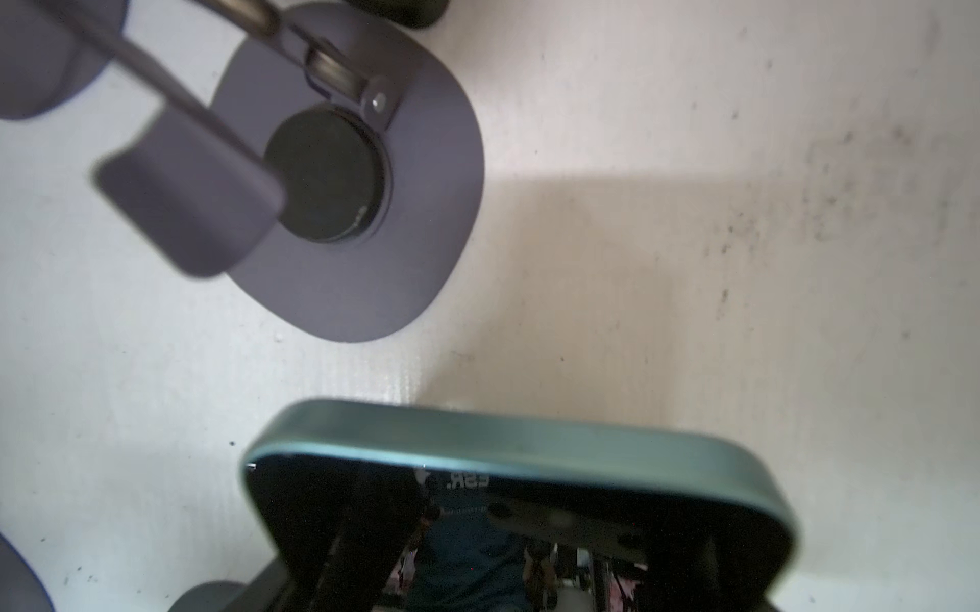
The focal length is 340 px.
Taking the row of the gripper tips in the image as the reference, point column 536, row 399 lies above it.
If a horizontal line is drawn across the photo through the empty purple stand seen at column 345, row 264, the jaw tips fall below it.
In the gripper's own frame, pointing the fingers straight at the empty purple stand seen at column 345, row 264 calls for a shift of 0.046 metres left and 0.051 metres up.
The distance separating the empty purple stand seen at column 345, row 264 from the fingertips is 0.076 metres.
